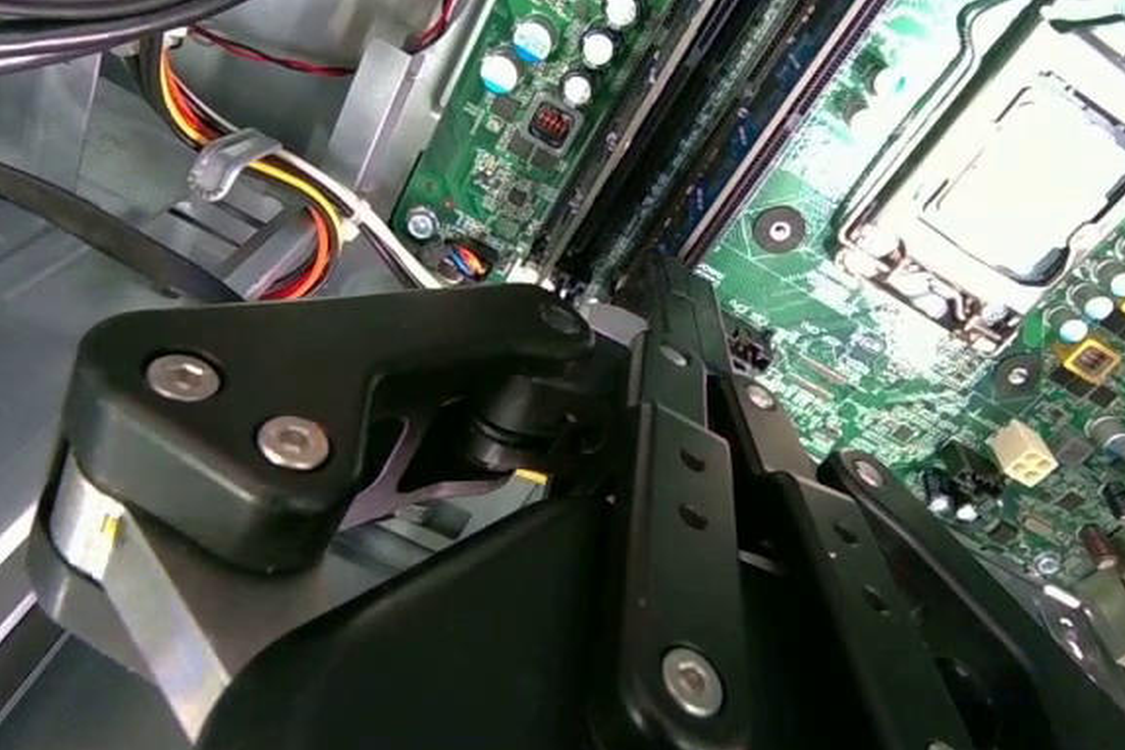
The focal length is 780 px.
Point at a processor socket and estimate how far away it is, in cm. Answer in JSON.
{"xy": [1045, 134], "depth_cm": 16.3}
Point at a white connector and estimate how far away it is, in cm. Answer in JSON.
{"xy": [1023, 452], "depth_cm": 19.9}
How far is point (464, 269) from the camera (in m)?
0.182
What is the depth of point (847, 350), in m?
0.201
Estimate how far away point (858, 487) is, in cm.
11.5
